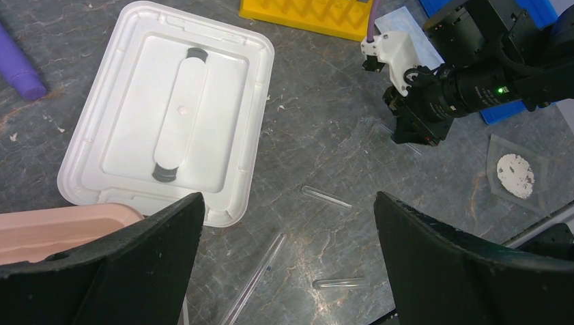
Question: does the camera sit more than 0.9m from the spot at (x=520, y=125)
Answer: nope

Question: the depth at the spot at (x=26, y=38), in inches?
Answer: 15.1in

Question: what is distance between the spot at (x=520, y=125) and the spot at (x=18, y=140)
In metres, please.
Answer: 0.806m

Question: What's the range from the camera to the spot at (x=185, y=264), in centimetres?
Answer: 12.2cm

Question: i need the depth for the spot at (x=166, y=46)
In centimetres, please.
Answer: 42.5cm

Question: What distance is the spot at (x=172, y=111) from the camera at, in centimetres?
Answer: 40.1cm

